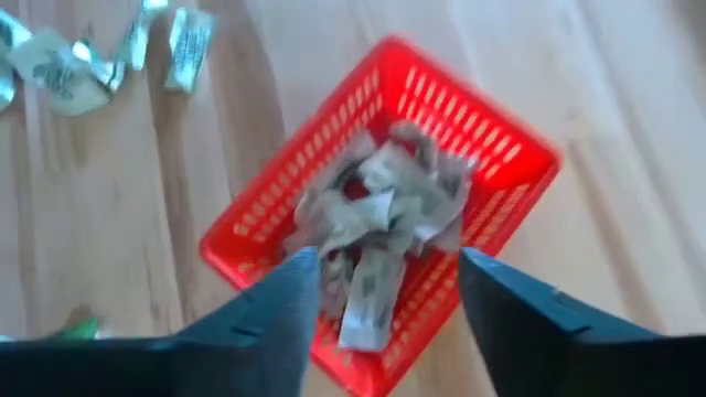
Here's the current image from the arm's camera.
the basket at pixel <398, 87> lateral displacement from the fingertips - 1.3 cm to the right
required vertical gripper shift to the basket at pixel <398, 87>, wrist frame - 4.3 cm up
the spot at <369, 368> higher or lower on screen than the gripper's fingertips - lower
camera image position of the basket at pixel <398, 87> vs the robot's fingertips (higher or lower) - higher
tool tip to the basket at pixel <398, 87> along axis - 12.8 cm
